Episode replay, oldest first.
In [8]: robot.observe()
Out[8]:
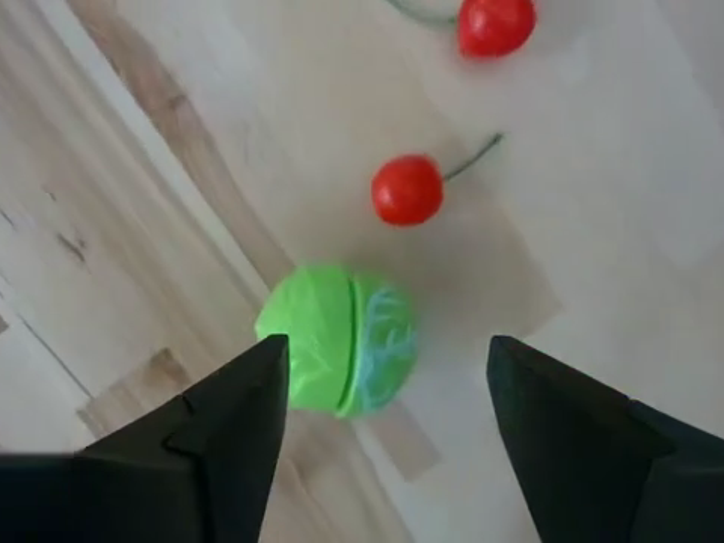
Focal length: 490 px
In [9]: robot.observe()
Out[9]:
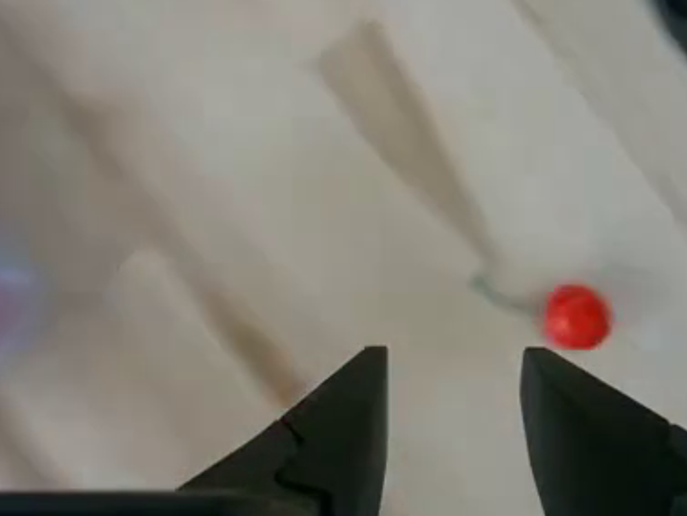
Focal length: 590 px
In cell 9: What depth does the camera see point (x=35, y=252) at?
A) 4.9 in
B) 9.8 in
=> B)
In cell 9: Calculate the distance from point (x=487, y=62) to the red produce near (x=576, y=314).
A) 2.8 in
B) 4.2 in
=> B)
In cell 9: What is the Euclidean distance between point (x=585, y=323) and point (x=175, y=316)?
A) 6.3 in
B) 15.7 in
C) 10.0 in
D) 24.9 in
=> A)
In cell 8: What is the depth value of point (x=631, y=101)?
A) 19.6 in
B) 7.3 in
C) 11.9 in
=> B)
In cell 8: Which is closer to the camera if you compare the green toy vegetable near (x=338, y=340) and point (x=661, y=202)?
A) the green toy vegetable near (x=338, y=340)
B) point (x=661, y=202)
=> A)
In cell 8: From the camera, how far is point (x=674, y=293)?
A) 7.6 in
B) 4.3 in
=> A)
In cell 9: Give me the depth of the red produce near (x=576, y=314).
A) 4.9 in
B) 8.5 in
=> B)
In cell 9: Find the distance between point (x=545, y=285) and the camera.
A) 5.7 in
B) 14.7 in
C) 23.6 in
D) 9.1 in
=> D)
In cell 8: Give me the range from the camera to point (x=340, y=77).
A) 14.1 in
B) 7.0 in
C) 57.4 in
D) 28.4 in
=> B)
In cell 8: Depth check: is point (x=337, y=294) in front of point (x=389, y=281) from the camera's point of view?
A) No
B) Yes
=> B)
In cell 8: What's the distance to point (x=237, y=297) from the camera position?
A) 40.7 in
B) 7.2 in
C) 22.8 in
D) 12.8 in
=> B)
